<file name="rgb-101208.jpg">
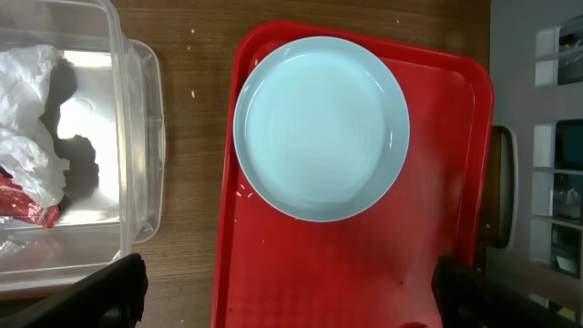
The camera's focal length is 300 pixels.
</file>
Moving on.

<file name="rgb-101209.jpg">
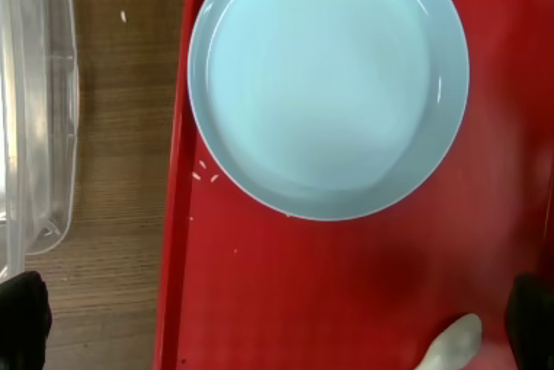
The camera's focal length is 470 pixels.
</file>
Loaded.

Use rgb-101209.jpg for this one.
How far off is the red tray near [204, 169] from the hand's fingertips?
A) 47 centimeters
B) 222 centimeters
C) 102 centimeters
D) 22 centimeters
D) 22 centimeters
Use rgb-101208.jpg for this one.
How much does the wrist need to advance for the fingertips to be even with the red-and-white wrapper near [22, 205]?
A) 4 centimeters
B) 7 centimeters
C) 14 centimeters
C) 14 centimeters
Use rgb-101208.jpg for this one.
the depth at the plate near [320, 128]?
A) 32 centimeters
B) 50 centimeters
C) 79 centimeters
A) 32 centimeters
